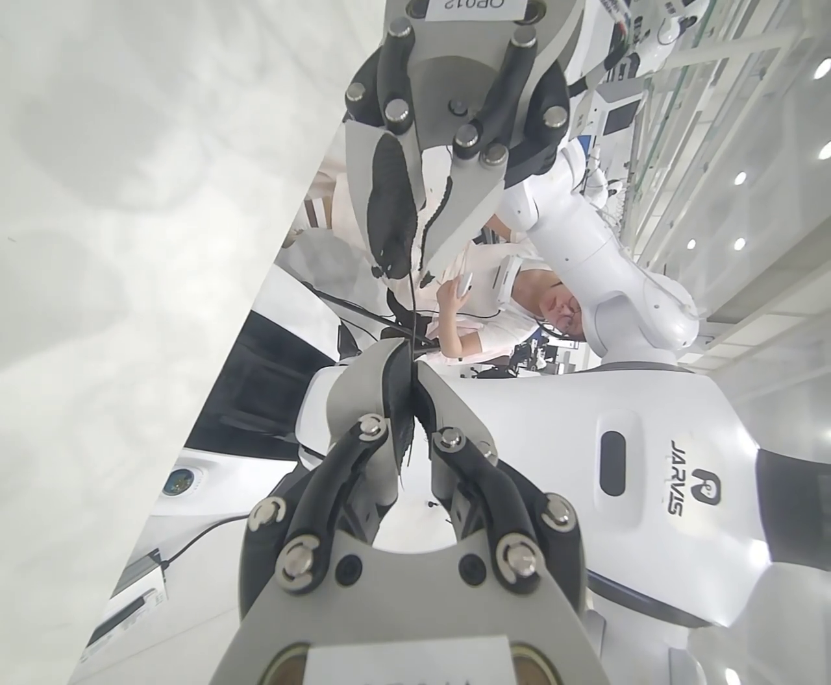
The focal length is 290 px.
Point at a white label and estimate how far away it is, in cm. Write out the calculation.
Pixel: (439, 10)
Opposite edges: (427, 10), (525, 10)
Size in pixels = 525 - 427 = 98 px
True size ≈ 3.4 cm
Depth = focal length × true size / size in pixels = 290 × 3.4 / 98 = 10.1 cm
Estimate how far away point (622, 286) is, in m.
0.446
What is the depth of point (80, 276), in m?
0.186
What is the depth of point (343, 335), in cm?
93.4
